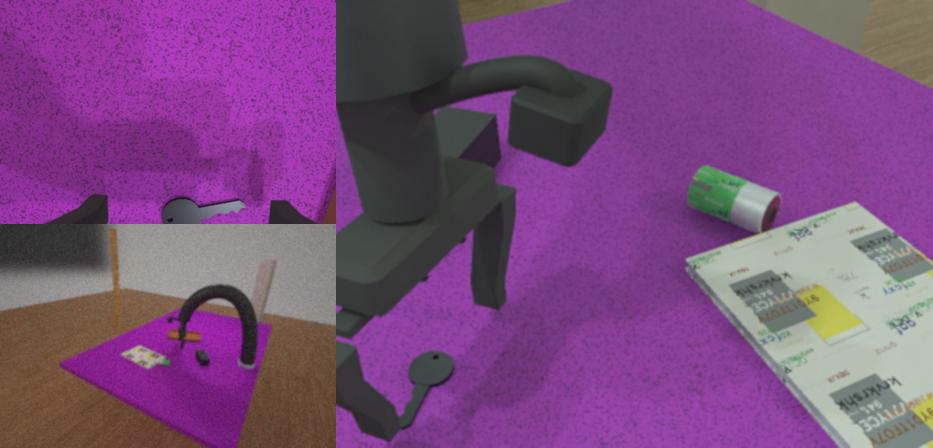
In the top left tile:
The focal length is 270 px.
**Looking at the image, how far left or right of the fingertips is the key?**
0.3 cm right

**Approach-axis distance from fingertips to the key, please.**
1.4 cm

**How far is the key displaced vertically from the end effector's aim, in the end effector frame?**
1.0 cm down

